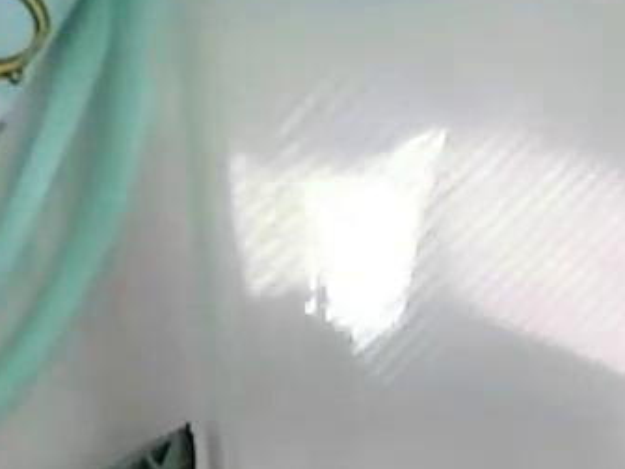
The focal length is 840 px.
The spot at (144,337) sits 14 cm from the camera.
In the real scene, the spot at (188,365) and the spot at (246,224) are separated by 3 cm, point to point.
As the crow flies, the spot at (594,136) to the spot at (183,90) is 7 cm.
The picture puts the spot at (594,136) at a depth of 14 cm.
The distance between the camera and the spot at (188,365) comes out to 14 cm.
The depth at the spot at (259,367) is 14 cm.
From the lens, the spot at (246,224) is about 14 cm away.
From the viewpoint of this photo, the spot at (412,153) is 14 cm away.
